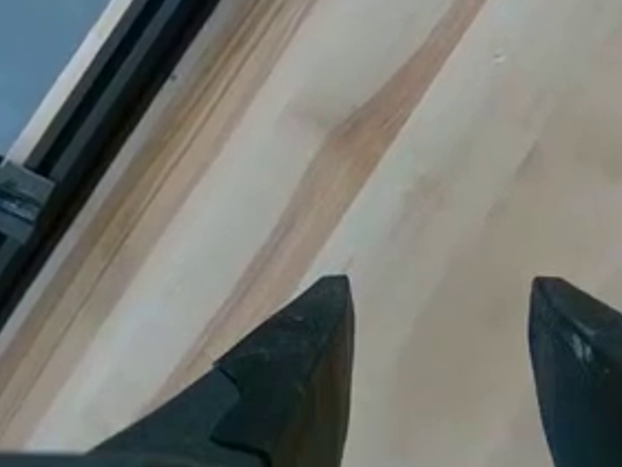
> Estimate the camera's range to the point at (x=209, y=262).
about 279 millimetres
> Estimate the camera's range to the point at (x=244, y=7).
about 288 millimetres
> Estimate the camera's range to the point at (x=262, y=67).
about 282 millimetres
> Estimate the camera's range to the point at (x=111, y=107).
about 289 millimetres
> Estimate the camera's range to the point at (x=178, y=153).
about 290 millimetres
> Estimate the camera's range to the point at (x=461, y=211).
about 250 millimetres
